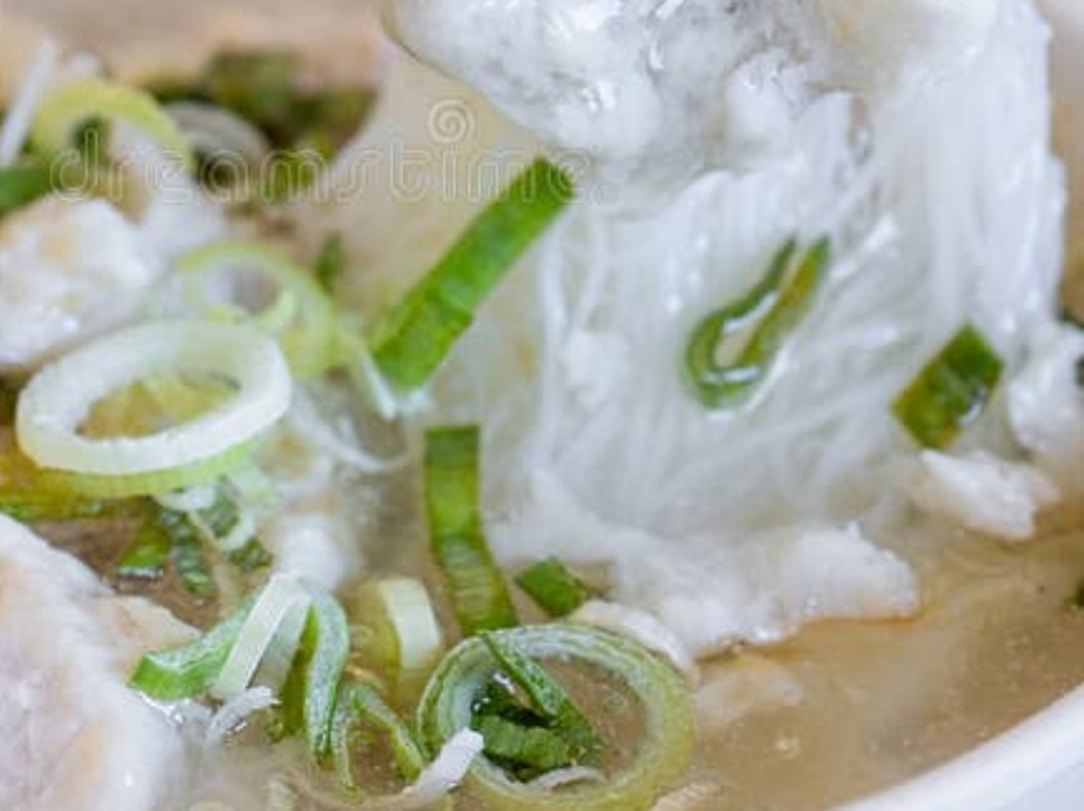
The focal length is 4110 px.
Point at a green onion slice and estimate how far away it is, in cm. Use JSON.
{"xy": [521, 674], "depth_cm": 33.4}
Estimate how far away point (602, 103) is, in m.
0.331
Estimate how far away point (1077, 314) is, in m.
0.379
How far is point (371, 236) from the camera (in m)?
0.386
